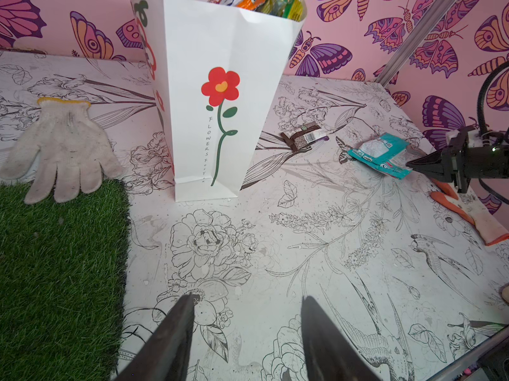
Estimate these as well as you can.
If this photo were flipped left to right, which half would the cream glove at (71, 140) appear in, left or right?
right

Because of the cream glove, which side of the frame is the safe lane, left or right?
right

